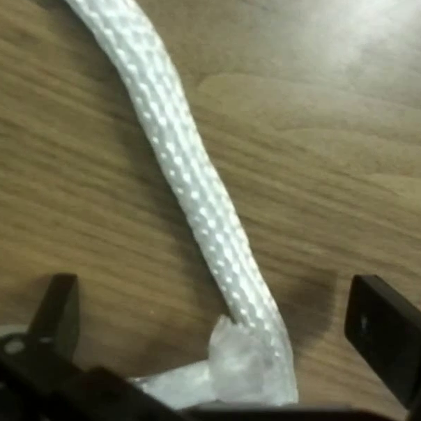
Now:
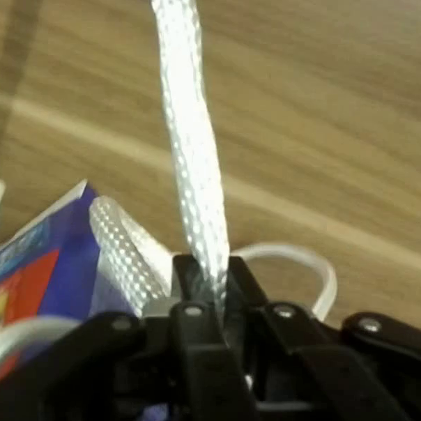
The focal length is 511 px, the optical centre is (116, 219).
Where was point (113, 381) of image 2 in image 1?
on the gripper
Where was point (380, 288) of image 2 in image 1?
out of view
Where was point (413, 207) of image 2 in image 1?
out of view
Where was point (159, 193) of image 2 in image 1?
out of view
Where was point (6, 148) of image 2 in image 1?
out of view
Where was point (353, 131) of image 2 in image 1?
out of view
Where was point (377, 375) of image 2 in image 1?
on the gripper
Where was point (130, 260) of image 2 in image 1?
moved
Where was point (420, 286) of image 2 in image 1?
out of view
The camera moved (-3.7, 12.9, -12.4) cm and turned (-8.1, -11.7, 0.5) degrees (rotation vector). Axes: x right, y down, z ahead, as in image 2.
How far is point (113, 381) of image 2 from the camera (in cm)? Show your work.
In image 1: it moves with the camera, so can't triangulate
Estimated depth ≈ 11.7 cm
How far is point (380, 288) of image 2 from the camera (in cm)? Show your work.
In image 1: out of view, so can't triangulate
Estimated depth ≈ 34.8 cm
